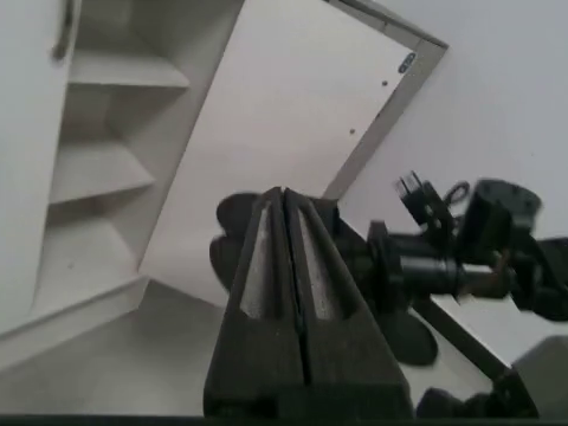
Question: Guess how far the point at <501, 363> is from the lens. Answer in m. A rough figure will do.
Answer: approximately 1.5 meters

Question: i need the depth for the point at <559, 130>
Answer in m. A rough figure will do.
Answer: approximately 1.2 meters

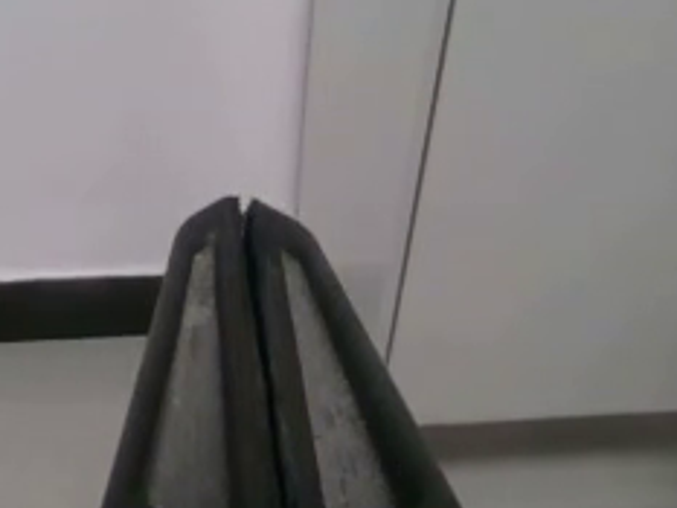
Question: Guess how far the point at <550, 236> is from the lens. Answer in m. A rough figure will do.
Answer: approximately 0.6 meters

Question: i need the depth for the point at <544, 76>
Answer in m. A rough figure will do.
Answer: approximately 0.5 meters

